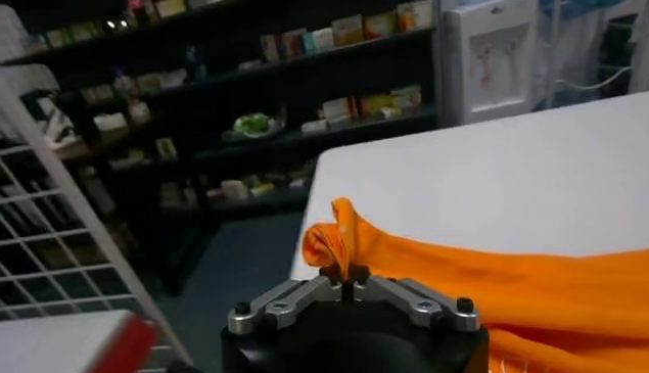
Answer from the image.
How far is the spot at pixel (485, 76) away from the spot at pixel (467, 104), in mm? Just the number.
139
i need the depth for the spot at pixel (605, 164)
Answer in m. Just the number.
0.401
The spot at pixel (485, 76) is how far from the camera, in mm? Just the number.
1475
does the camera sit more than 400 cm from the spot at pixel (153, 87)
no
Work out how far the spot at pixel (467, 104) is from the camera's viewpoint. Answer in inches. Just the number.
60.3
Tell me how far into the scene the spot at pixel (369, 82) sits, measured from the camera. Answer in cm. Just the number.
186.6
